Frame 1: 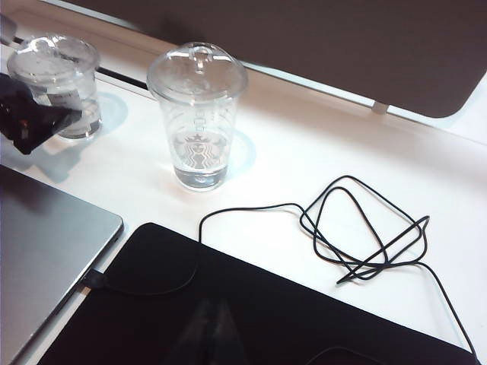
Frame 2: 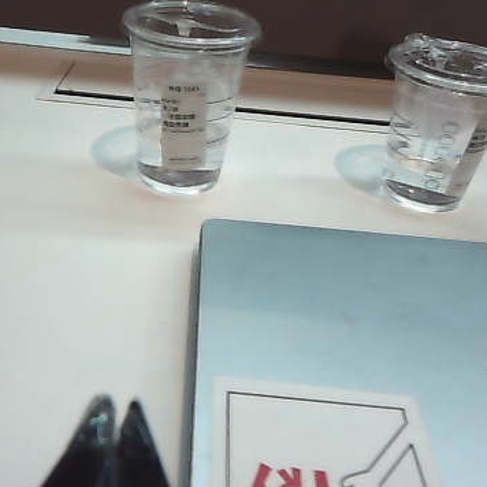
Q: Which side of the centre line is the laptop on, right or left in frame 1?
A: left
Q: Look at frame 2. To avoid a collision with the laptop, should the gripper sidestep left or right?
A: left
